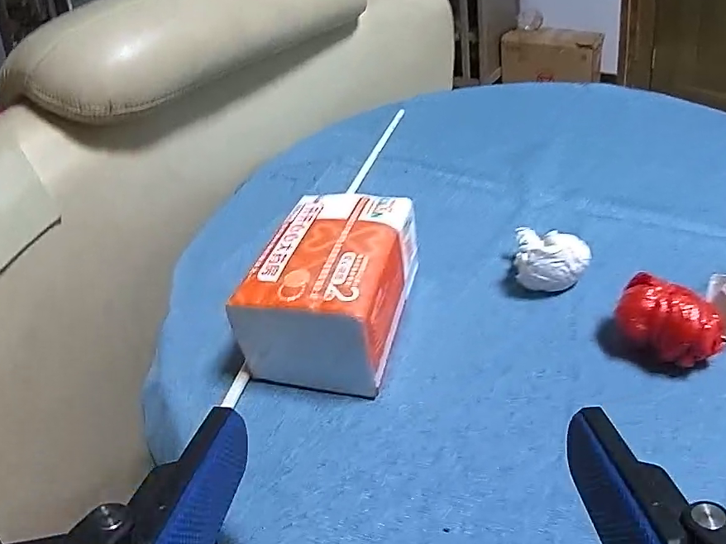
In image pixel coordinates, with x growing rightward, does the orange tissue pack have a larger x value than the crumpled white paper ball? No
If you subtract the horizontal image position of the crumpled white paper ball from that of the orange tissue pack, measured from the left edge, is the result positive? No
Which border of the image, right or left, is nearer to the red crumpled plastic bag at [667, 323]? Right
